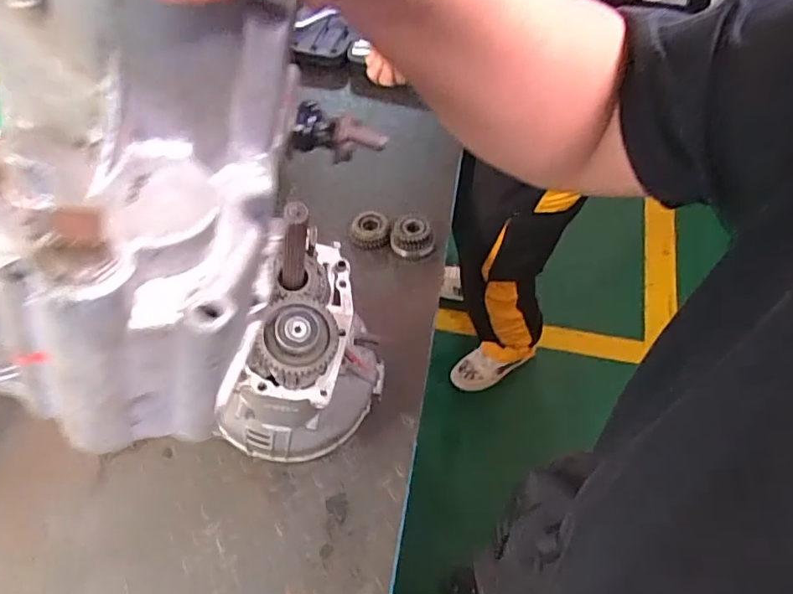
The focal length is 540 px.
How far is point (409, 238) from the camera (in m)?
0.984
